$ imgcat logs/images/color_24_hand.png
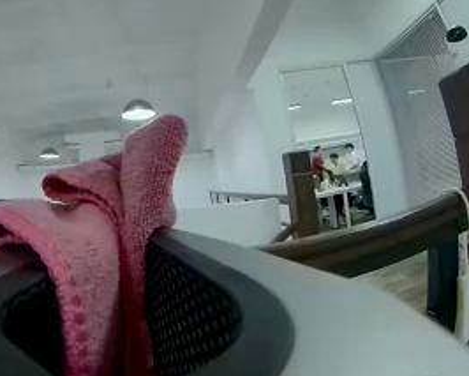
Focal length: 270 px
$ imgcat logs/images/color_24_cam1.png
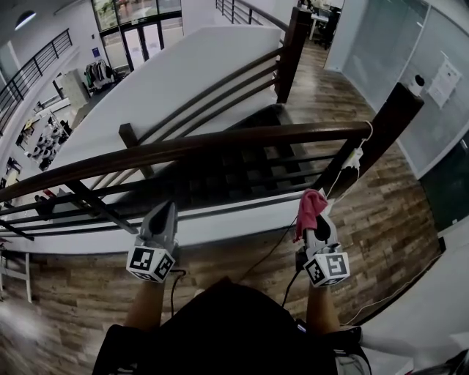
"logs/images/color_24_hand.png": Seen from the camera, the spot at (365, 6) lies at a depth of 9ft.
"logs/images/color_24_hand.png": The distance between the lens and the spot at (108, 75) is 13ft.
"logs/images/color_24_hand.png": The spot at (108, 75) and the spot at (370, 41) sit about 13ft from each other.
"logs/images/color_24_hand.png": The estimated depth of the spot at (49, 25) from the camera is 8ft.
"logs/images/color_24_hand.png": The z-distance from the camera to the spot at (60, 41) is 9ft.
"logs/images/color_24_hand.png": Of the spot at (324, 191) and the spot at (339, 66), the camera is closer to the spot at (339, 66).
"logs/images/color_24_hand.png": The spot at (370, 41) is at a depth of 9ft.
